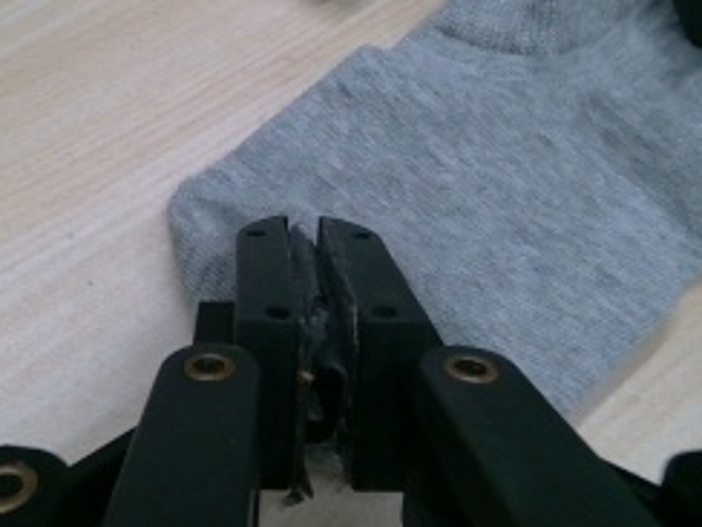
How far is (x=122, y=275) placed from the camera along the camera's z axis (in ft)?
0.376

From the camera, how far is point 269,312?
79 mm

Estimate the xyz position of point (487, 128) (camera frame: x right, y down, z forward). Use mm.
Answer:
(29, -30, 141)

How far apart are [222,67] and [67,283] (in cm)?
6.3

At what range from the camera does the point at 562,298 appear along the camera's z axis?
12.7 centimetres

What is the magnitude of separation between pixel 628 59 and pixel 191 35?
0.103m

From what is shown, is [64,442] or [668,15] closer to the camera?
[64,442]

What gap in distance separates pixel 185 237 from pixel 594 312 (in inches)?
3.07

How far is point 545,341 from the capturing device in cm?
11.2

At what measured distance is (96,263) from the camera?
0.115 m

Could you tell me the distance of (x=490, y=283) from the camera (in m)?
0.110

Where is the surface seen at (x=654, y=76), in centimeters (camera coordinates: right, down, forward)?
(6.9, -4.3, 15.4)

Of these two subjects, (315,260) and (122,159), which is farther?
(122,159)

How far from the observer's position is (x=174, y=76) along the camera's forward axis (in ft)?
0.454

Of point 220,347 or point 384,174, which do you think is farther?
point 384,174

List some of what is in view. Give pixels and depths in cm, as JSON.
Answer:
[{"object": "sock", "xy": [562, 171], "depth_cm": 14.0}]

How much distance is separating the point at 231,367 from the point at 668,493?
4.4 centimetres

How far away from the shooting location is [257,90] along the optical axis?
141mm
